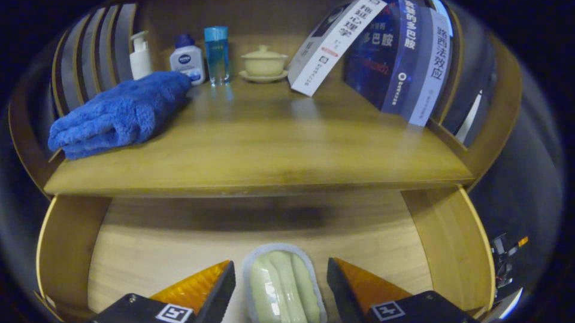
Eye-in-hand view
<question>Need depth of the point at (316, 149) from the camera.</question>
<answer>about 156 millimetres</answer>
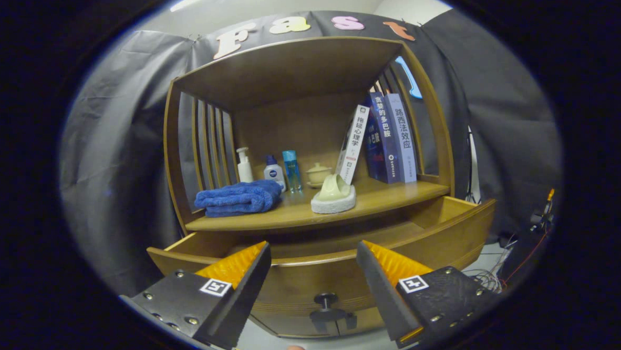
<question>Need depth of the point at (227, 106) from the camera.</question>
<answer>about 514 millimetres</answer>
